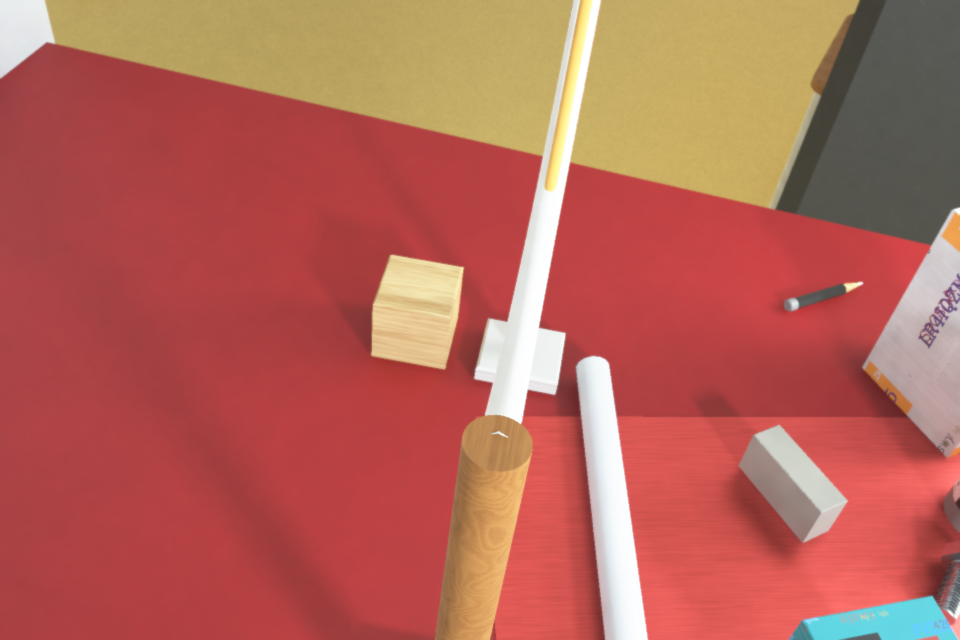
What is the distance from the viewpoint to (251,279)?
760 millimetres

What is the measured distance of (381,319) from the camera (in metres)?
0.683

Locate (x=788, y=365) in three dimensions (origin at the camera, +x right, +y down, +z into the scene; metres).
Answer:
(0.247, 0.036, 0.750)

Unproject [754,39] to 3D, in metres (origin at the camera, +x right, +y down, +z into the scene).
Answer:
(0.916, -0.936, 3.123)

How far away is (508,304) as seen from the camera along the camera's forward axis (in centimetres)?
76.9

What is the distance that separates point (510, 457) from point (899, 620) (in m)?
0.313

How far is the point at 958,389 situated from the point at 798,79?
98.99 inches

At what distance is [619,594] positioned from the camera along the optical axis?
1.841 feet

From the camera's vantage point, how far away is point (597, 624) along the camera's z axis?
1.880ft

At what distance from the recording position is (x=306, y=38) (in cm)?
283.9

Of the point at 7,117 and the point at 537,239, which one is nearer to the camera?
the point at 537,239

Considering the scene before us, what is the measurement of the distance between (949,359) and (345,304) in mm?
454

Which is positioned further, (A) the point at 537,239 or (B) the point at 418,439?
(B) the point at 418,439

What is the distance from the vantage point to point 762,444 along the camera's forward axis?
64.0cm

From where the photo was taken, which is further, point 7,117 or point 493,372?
point 7,117

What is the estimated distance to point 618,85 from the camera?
2822mm

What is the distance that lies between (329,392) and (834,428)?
379 millimetres
